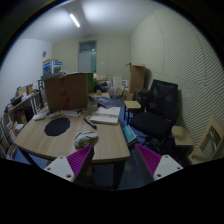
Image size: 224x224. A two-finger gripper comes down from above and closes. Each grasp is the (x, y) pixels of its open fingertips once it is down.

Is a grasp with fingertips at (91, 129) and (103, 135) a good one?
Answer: No

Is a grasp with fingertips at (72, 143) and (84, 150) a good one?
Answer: No

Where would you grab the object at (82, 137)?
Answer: [[73, 140], [85, 146]]

